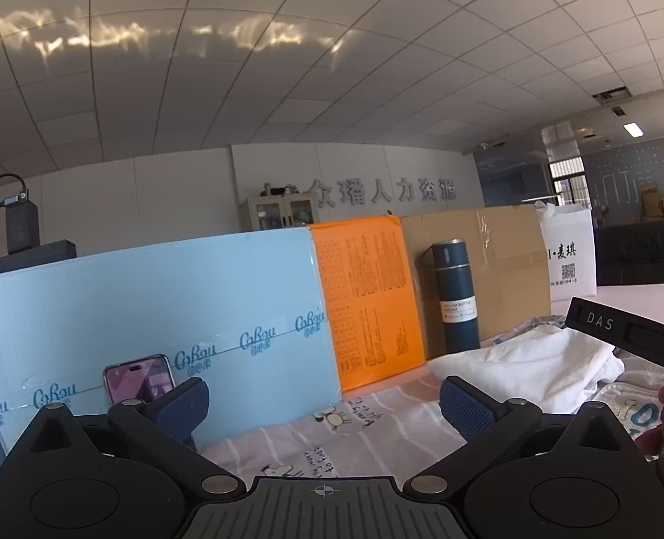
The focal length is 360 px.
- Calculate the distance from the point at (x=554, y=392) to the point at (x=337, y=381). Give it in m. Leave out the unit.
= 0.31
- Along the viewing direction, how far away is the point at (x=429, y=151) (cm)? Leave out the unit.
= 561
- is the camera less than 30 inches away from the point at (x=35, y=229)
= Yep
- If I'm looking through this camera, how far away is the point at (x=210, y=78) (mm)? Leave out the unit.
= 2527
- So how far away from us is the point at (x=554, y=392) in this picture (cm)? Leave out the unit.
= 31
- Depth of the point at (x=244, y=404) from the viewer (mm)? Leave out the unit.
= 412
